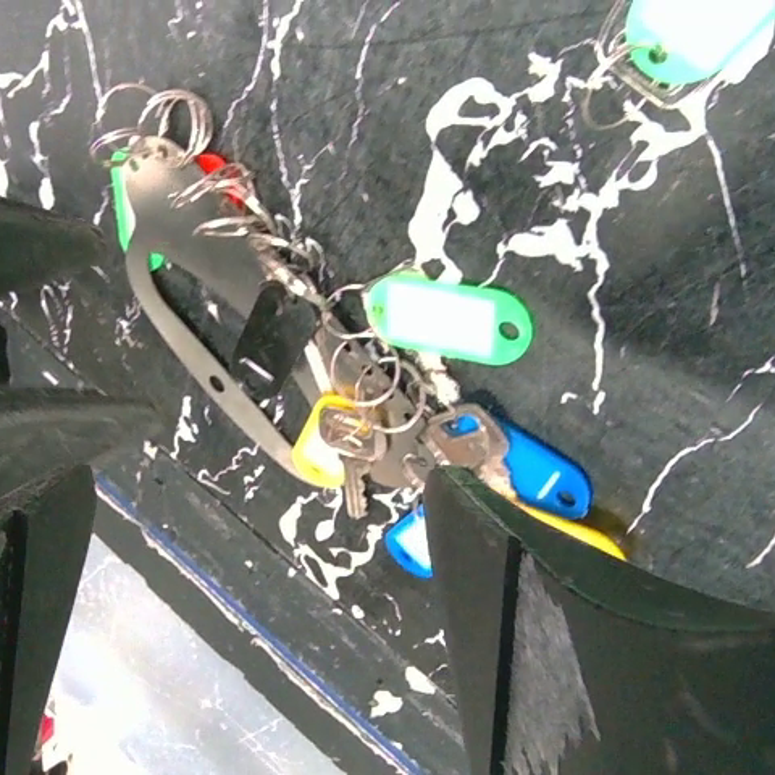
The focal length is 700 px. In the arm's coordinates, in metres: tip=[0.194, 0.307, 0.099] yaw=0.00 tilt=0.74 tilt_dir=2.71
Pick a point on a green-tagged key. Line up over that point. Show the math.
Green-tagged key: pixel (454, 322)
Spot straight below the gripper: (436, 338)
Gap right in the picture ≈ 0.004 m
Gap up in the picture ≈ 0.006 m
Picture right, in the arm's axes = (cos(yaw), sin(yaw)) = (cos(0.00), sin(0.00)) = (1.000, 0.000)
Picture up, in the arm's axes = (-sin(yaw), cos(yaw)) = (0.000, 1.000)
Move = gap right * picture right + gap up * picture up = 0.004 * (1.000, 0.000) + 0.006 * (0.000, 1.000) = (0.004, 0.006) m
New position = tip + move = (0.194, 0.307) + (0.004, 0.006) = (0.198, 0.313) m
Length of the move = sqrt(0.004^2 + 0.006^2) = 0.007 m
Lined up before moving (within 0.02 m)? 0.007 < 0.02, so yes
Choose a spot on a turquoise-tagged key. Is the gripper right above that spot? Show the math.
Turquoise-tagged key: pixel (687, 36)
Spot straight below the gripper: (436, 338)
Gap right in the picture ≈ 0.044 m
Gap up in the picture ≈ 0.081 m
Picture right, in the arm's axes = (cos(yaw), sin(yaw)) = (cos(0.00), sin(0.00)) = (1.000, 0.000)
Picture up, in the arm's axes = (-sin(yaw), cos(yaw)) = (0.000, 1.000)
Move = gap right * picture right + gap up * picture up = 0.044 * (1.000, 0.000) + 0.081 * (0.000, 1.000) = (0.044, 0.081) m
New position = tip + move = (0.194, 0.307) + (0.044, 0.081) = (0.238, 0.388) m
Length of the move = sqrt(0.044^2 + 0.081^2) = 0.092 m
Lined up (within 0.02 m)? 0.092 >= 0.02, so no
